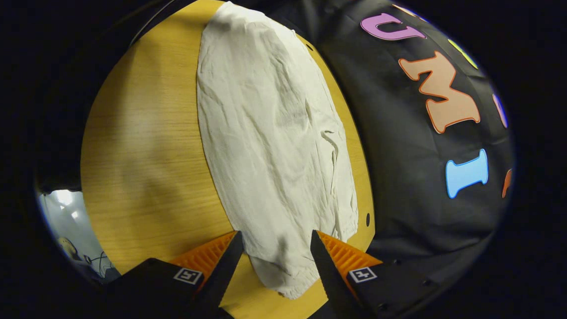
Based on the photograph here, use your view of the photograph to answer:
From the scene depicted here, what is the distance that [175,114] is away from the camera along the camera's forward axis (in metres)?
0.123

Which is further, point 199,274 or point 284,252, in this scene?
point 284,252

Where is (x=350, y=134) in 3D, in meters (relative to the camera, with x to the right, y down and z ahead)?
(0.239, -0.104, 0.528)

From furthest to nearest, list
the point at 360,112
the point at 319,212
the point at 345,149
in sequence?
the point at 360,112 → the point at 345,149 → the point at 319,212

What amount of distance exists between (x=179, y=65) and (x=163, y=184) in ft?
0.516

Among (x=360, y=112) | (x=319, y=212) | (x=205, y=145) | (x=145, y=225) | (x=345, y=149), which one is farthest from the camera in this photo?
(x=360, y=112)

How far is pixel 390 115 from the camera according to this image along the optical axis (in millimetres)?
541

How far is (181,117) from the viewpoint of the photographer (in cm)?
12.7

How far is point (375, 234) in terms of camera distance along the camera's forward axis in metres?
0.582

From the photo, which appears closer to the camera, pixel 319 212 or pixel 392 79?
pixel 319 212

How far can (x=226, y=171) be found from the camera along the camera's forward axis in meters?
0.146

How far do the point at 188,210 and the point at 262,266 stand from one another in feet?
0.357

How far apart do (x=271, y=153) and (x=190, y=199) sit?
11.0 cm

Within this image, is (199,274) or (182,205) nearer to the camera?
(199,274)

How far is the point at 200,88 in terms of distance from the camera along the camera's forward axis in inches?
5.68

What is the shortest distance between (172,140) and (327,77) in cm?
67.5

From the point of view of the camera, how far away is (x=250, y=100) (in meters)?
0.188

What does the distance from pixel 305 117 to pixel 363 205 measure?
0.419 m

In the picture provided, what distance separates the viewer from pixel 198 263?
0.072 metres

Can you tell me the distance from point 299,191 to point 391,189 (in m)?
0.549

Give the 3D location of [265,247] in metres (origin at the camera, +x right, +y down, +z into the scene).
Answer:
(-0.019, 0.108, 0.148)

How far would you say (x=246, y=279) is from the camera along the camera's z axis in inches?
4.92

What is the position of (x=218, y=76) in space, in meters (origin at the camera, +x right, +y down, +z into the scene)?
(-0.079, -0.118, 0.161)
